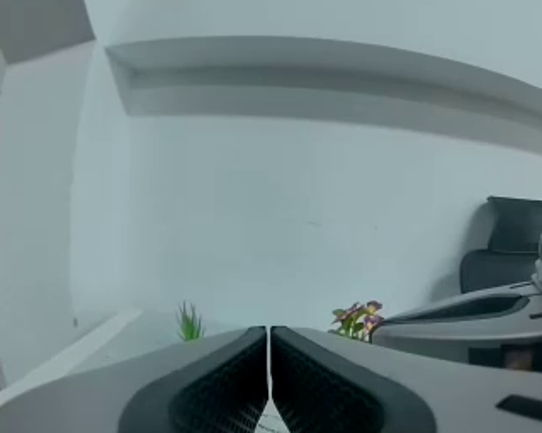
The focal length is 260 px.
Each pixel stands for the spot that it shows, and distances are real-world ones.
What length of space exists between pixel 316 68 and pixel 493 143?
63.0 centimetres

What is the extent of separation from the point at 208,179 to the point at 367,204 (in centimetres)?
45.1

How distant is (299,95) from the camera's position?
68.3 cm

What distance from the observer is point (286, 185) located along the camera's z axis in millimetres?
693

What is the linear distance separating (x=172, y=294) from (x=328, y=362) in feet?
2.39

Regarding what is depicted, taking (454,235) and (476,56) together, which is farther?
(454,235)

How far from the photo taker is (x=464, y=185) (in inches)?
26.64

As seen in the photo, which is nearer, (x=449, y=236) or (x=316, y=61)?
(x=316, y=61)

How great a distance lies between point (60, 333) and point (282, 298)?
62.1cm

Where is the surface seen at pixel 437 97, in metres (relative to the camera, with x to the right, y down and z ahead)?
(0.521, -0.364, 0.668)

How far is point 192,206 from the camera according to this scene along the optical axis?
2.303ft

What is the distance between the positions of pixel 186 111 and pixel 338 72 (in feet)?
1.52

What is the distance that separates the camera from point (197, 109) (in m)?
0.69

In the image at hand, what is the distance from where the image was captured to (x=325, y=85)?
679 millimetres

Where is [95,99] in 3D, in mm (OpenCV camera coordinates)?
(-463, -305, 558)

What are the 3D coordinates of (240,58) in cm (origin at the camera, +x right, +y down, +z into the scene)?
(-8.4, -43.7, 63.2)

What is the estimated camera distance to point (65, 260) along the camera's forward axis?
1.754 feet

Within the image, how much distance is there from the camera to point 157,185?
0.70 metres

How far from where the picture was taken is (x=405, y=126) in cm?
67.6

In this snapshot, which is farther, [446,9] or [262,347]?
[446,9]

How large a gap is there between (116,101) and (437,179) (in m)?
0.97
